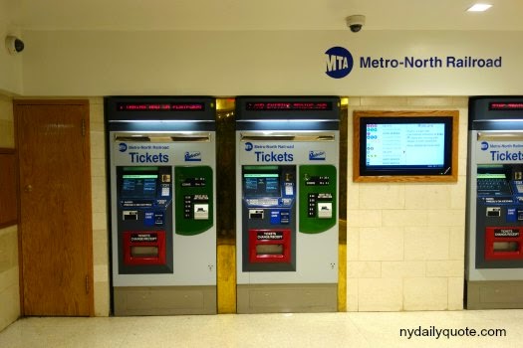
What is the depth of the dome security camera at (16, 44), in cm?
345.9
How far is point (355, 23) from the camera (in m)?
3.38
